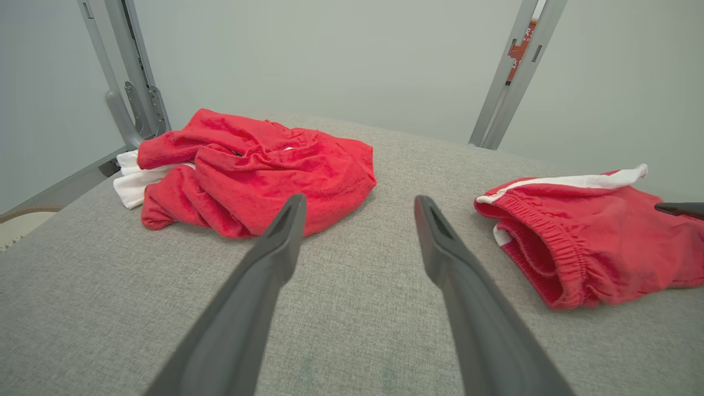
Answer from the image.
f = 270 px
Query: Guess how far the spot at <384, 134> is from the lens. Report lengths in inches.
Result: Close to 16.5 in.
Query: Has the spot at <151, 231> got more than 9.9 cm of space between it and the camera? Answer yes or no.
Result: Yes.
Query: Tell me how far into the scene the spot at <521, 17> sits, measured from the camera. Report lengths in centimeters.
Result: Roughly 55.0 cm from the viewpoint.
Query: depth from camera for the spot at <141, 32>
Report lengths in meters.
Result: It's roughly 0.750 m from the lens.
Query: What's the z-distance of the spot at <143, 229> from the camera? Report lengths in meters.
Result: Around 0.228 m.
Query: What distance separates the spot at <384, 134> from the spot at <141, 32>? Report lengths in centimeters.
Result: I get 82.4 cm.
